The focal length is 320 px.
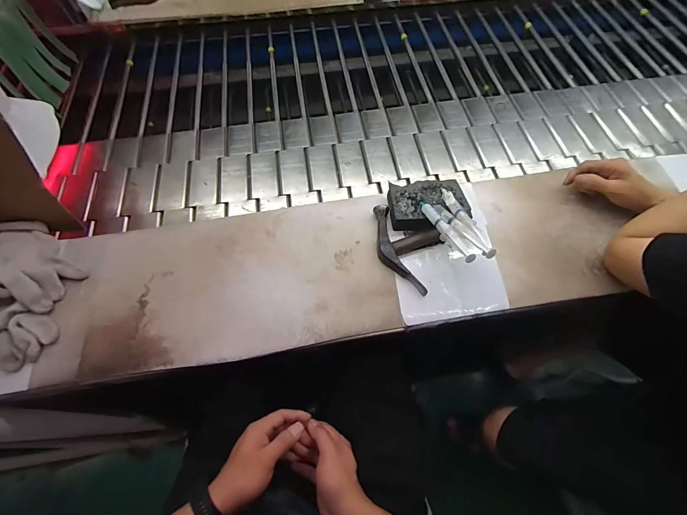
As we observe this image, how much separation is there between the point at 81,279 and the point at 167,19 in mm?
804

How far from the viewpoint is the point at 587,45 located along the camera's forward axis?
3.104 feet

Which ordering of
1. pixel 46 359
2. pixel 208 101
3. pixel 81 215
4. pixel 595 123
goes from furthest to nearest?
pixel 208 101
pixel 595 123
pixel 81 215
pixel 46 359

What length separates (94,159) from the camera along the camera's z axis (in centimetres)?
71.7

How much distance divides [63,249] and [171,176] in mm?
242

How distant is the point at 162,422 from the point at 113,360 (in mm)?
539

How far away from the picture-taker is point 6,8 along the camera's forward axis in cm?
61.1

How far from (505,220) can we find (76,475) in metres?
1.59

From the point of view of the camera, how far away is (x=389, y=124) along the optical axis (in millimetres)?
762

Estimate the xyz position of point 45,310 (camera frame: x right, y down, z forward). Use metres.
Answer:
(-0.463, 0.082, 0.497)

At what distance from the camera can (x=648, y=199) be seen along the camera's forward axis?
525 mm

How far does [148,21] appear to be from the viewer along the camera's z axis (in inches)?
35.28

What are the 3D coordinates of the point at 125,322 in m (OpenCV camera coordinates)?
(-0.334, 0.100, 0.489)

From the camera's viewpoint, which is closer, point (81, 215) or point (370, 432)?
point (370, 432)

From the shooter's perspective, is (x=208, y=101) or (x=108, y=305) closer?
(x=108, y=305)

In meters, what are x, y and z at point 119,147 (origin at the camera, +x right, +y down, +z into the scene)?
(-0.514, -0.253, 0.736)

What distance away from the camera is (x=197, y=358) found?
0.47 meters

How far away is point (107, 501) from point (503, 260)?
1549 millimetres

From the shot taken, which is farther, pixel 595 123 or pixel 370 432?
pixel 595 123

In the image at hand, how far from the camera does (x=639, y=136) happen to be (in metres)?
0.76

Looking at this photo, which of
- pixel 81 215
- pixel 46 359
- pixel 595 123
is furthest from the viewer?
pixel 595 123

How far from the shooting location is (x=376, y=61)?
115.3 centimetres

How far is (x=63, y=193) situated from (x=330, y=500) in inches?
30.41
